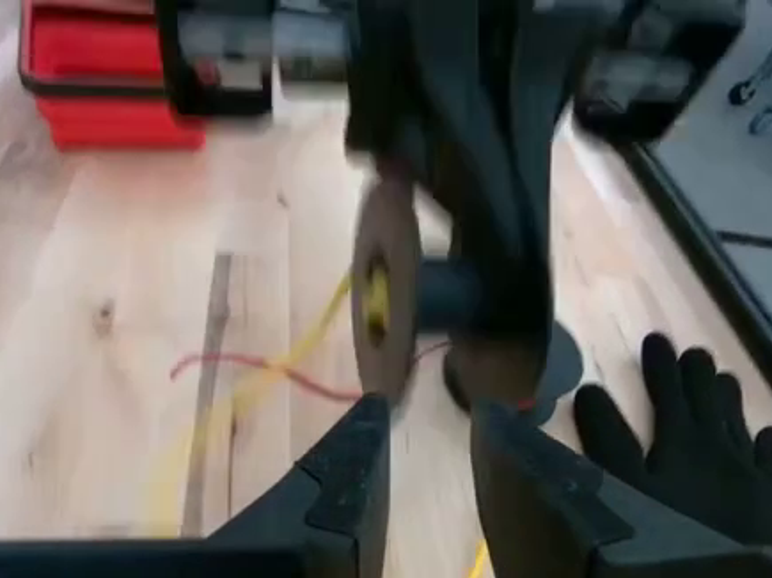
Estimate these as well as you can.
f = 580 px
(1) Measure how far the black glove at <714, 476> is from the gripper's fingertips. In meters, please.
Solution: 0.255
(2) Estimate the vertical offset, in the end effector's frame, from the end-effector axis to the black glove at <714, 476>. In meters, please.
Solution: 0.122 down
